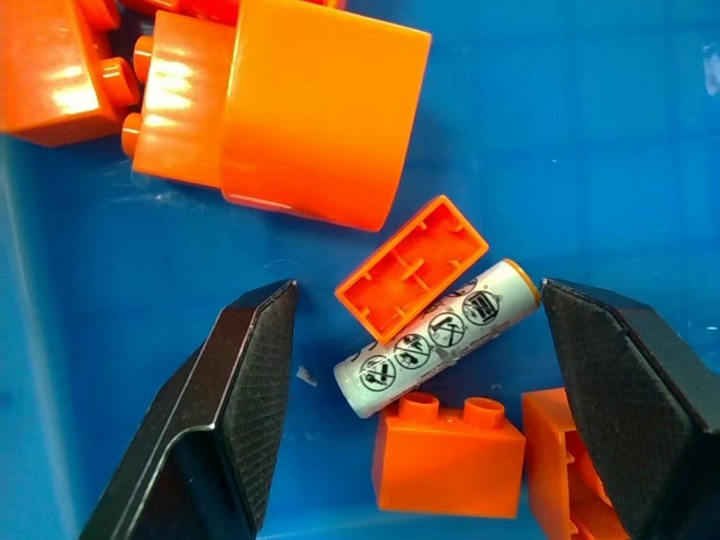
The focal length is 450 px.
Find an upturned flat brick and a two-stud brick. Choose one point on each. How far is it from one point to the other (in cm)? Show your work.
Upturned flat brick: at (410, 268), depth ≈ 9.9 cm
Two-stud brick: at (451, 457), depth ≈ 9.8 cm
Offset in the image plane ≈ 4.3 cm
Depth offset = 9.9 - 9.8 = 0.1 cm
Distance = √(offset in the image plane² + depth offset²) = √(4.3² + 0.1²) = 4.3 cm
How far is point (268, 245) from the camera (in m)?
0.104
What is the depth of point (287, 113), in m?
0.072
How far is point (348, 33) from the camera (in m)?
0.071
